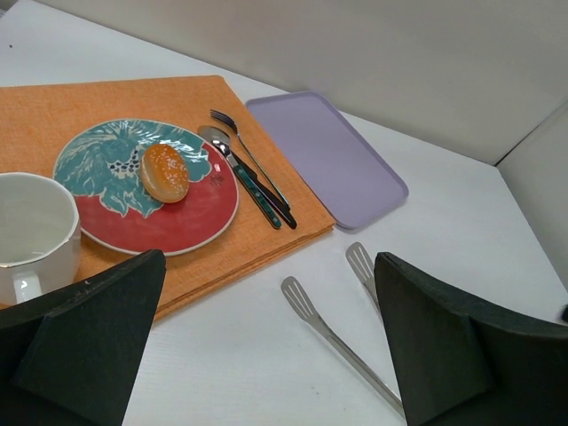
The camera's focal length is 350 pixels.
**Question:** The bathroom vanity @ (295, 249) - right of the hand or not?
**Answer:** Not in this picture.

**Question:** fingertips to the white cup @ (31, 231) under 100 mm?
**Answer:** No.

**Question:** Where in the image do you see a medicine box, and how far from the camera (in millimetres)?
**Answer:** No medicine box in this image.

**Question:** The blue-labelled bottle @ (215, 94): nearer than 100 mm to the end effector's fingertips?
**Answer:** Can't see any blue-labelled bottle.

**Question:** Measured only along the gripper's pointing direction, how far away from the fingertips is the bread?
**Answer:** 215 mm.

